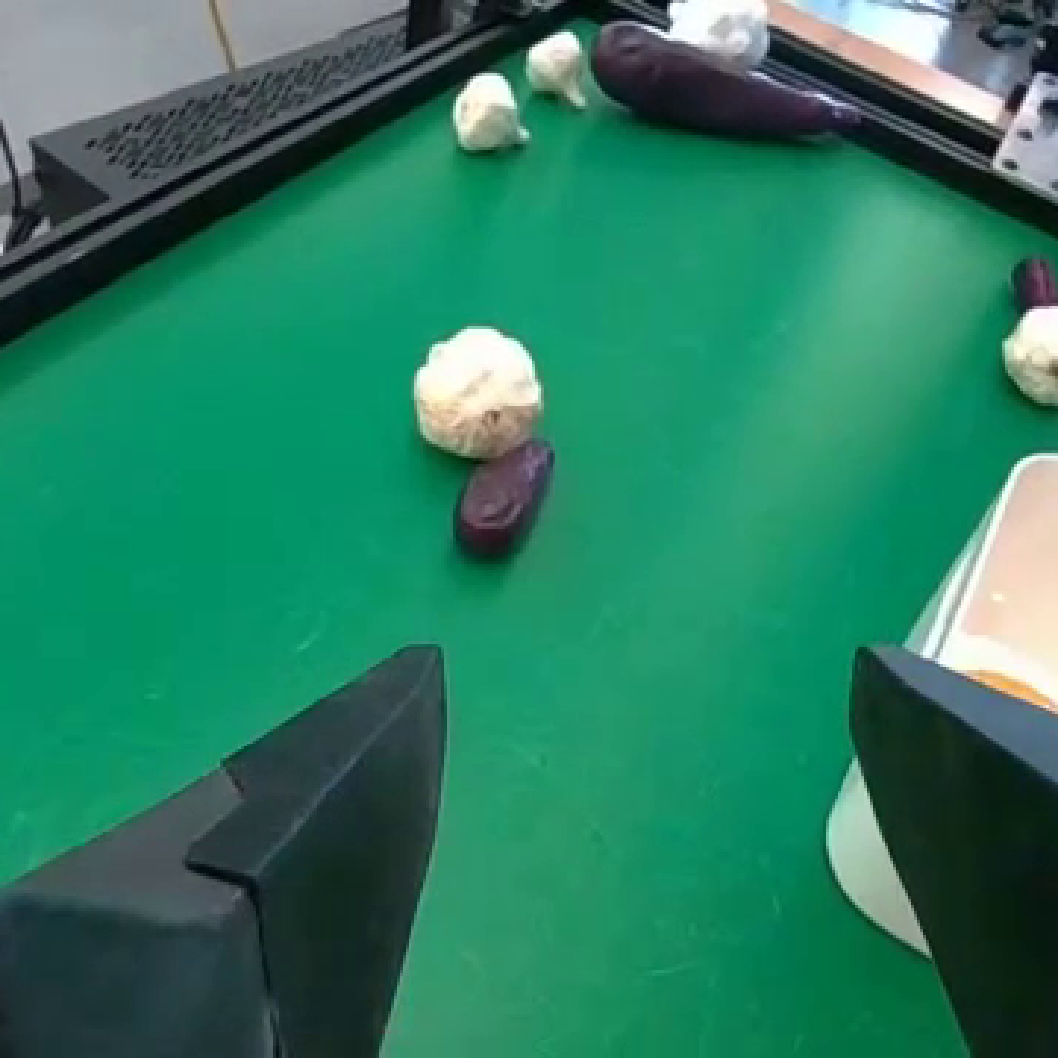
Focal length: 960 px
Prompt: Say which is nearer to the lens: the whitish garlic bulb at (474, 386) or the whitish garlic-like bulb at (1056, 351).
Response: The whitish garlic bulb

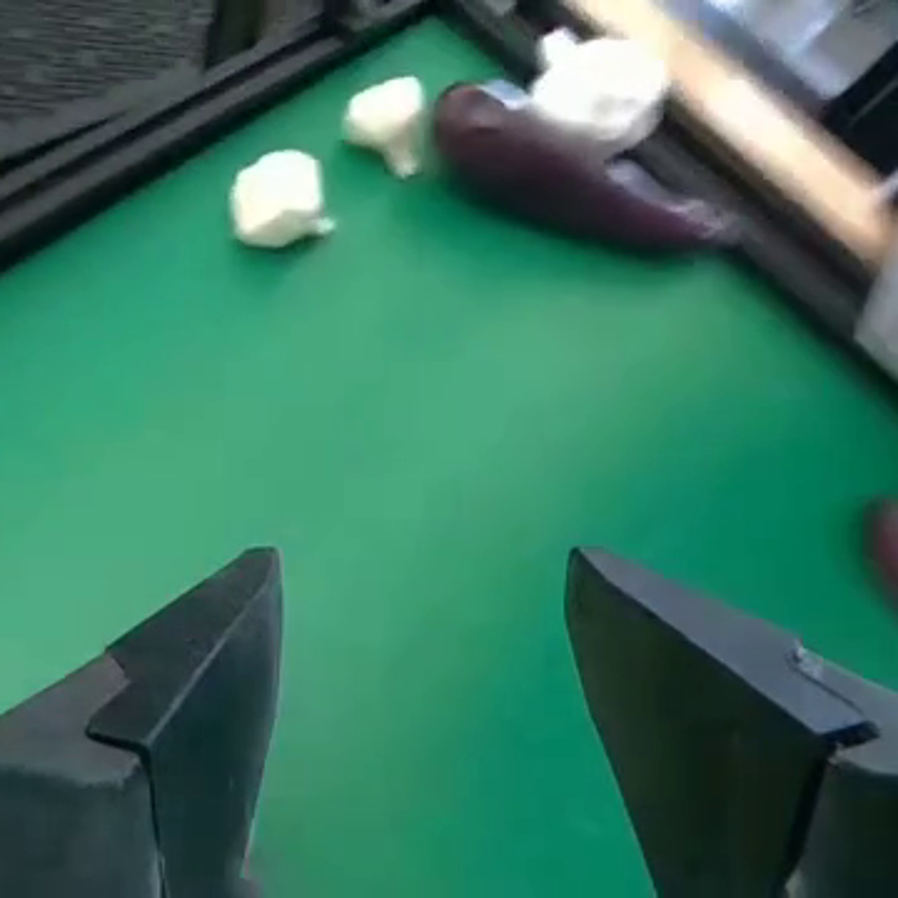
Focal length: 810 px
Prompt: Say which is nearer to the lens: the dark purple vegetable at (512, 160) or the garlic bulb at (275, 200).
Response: The garlic bulb

